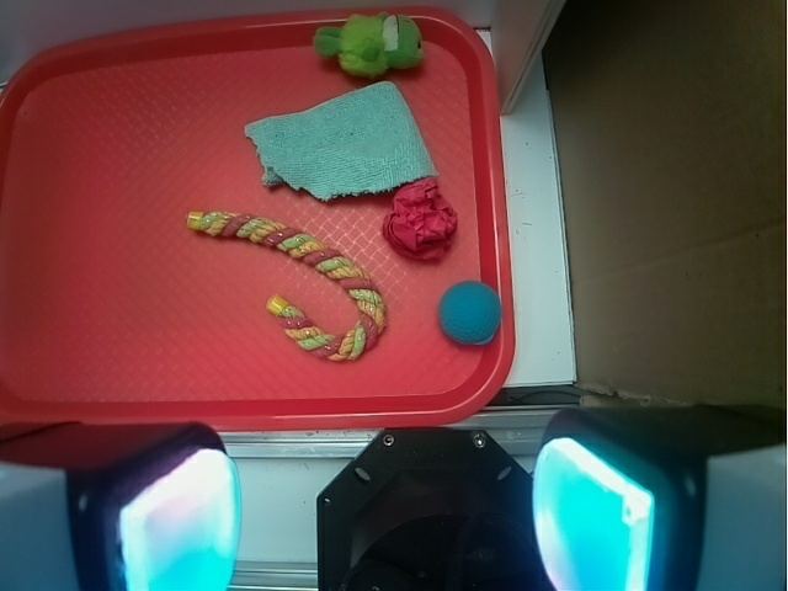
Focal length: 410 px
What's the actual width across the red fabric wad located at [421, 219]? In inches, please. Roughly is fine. 2in
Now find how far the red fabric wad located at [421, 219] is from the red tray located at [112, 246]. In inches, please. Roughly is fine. 9in
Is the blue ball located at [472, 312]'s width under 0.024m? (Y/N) N
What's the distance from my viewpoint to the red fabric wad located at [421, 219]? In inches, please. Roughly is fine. 11in
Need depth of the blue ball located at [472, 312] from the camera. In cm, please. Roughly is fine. 27cm
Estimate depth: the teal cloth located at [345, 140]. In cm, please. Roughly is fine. 30cm
